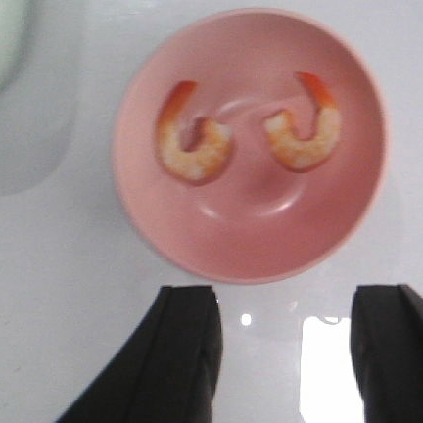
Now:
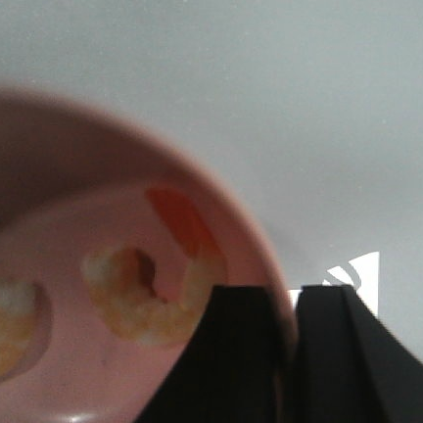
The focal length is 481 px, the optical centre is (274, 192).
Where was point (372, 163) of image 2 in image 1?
[412, 81]
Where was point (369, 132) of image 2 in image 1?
[410, 65]
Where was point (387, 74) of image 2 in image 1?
[420, 35]
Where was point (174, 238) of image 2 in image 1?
[305, 105]
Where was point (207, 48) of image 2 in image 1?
[326, 16]
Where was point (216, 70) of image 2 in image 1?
[330, 28]
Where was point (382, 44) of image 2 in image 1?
[418, 20]
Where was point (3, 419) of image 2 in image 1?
[203, 198]
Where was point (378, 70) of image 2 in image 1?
[416, 33]
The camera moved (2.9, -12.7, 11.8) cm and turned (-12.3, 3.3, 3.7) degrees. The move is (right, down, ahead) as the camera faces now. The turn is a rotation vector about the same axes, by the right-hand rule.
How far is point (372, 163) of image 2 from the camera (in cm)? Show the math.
In image 1: (412, 81)
Lens distortion: small
Without the rotation = (412, 81) rotated by (12.3, -3.3, -3.7) degrees = (381, -41)
Disparity in y = -41 - 163 = -204 px
Pixels from centre = -41 - 192 = -233 px
Depth = (focal length * move down - pixels from centre * move ahead) / disparity = (481 * (-12.7) - (-233) * 11.8) / (-204) = (-6108.7 - (-2749.4)) / (-204) = -3359.3 / (-204) = 16.5 cm
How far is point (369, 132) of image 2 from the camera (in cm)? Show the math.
In image 1: (410, 65)
Lens distortion: small
Without the rotation = (410, 65) rotated by (12.3, -3.3, -3.7) degrees = (378, -60)
Disparity in y = -60 - 132 = -192 px
Pixels from centre = -60 - 192 = -252 px
Depth = (focal length * move down - pixels from centre * move ahead) / disparity = (481 * (-12.7) - (-252) * 11.8) / (-192) = (-6108.7 - (-2973.6)) / (-192) = -3135.1 / (-192) = 16.3 cm
